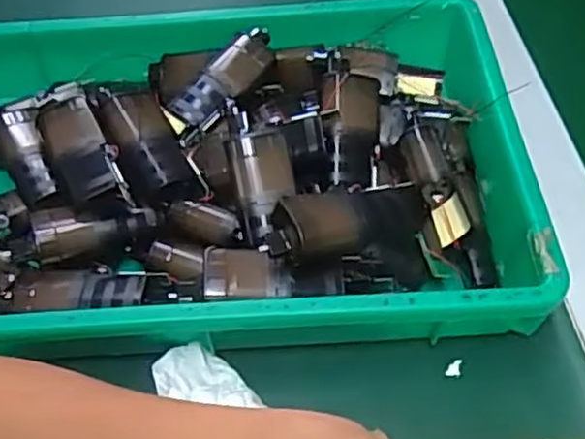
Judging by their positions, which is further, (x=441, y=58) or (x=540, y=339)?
(x=441, y=58)

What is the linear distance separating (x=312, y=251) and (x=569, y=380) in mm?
164

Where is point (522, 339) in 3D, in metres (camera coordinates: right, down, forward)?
(0.130, 0.068, 0.407)

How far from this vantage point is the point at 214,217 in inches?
16.50

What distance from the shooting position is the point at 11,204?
428 millimetres

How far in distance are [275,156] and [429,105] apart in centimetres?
12.3

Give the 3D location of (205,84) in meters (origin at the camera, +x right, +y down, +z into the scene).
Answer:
(-0.056, -0.087, 0.456)

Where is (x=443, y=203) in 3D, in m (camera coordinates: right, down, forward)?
(0.088, -0.009, 0.421)

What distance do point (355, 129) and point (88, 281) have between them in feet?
0.61

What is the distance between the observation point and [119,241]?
1.360 ft

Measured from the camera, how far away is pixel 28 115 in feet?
1.49

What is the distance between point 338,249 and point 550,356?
13.7 centimetres

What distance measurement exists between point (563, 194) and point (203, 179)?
24.1cm

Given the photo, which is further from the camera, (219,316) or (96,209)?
(96,209)

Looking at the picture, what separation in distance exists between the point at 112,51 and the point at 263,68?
0.381 feet

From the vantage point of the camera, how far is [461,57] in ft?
1.61

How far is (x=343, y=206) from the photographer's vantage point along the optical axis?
392 mm

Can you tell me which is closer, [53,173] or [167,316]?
[167,316]

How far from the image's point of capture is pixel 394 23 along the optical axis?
503mm

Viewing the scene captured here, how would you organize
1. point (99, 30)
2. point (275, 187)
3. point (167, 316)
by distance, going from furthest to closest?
point (99, 30), point (275, 187), point (167, 316)

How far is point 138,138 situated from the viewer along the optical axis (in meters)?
0.43

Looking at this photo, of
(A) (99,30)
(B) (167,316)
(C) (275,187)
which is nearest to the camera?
(B) (167,316)

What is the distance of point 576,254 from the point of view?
0.46 m
